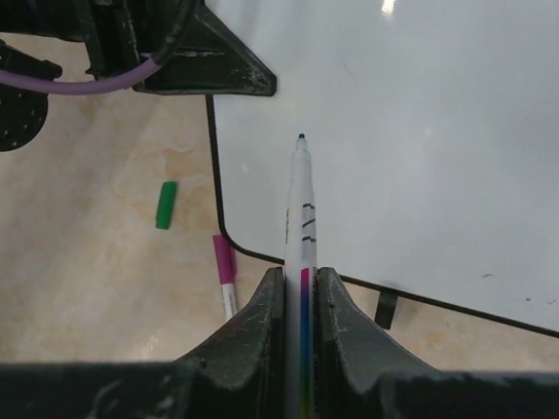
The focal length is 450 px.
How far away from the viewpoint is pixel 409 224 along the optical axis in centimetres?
28.5

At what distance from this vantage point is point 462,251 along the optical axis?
0.916ft

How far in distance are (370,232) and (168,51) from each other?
0.550 feet

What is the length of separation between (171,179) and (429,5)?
26.8cm

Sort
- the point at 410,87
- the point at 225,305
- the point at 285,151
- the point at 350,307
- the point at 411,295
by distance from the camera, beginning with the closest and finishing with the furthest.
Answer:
the point at 350,307 < the point at 410,87 < the point at 285,151 < the point at 411,295 < the point at 225,305

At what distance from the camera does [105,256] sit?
40.9 centimetres

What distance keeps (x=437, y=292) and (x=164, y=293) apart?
22.5cm

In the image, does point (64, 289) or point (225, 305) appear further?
point (64, 289)

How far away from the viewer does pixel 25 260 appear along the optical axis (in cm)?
42.8

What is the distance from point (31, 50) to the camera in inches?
18.53

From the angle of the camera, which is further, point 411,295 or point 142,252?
point 142,252

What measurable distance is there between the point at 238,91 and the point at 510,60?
0.152m

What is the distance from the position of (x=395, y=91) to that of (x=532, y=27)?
0.073 meters

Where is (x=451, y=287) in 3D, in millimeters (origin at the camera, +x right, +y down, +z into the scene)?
(120, 54, 298)

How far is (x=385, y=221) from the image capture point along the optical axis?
29.1cm

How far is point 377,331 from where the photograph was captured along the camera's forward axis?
0.291 ft

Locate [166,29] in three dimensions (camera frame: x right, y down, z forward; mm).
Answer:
(-63, -103, 260)

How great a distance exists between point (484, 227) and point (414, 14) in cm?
13.2

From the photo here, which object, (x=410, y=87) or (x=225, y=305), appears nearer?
(x=410, y=87)

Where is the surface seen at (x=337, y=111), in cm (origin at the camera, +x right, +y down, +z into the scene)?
(3.5, -5.8, 26.3)

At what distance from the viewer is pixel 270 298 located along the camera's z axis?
107 millimetres

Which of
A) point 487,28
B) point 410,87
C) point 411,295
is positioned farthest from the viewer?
point 411,295

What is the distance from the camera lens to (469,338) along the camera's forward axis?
32.2 cm
